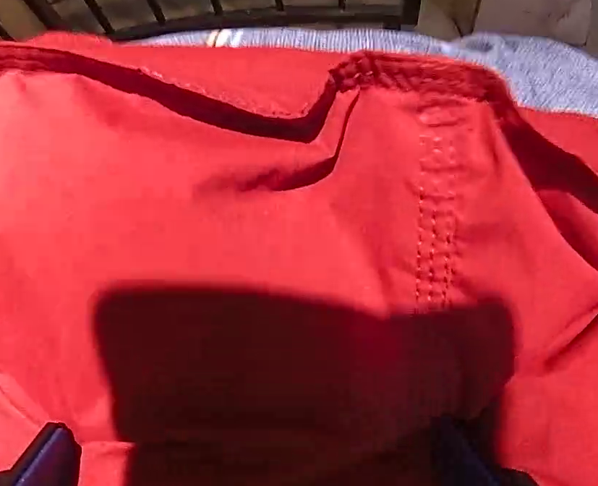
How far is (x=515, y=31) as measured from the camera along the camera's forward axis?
0.742 m

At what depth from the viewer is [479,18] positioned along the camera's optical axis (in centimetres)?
72.9

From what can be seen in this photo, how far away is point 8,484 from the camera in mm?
68

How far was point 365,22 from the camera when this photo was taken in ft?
2.547

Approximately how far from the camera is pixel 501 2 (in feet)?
2.219

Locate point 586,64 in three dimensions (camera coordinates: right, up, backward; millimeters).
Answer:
(196, 126, -235)

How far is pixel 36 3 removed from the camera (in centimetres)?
63.5

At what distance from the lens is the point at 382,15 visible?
741mm

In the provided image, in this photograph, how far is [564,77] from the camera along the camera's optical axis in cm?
23.4

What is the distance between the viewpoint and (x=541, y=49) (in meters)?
0.243
